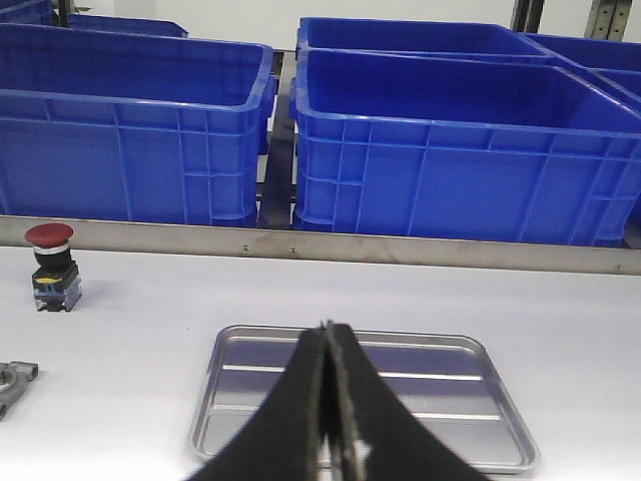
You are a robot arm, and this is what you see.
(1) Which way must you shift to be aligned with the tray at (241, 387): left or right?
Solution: Left
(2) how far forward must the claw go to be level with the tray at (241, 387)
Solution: 22.2 cm
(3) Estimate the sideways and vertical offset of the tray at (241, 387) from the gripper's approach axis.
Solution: Left by 6.4 cm, down by 18.1 cm
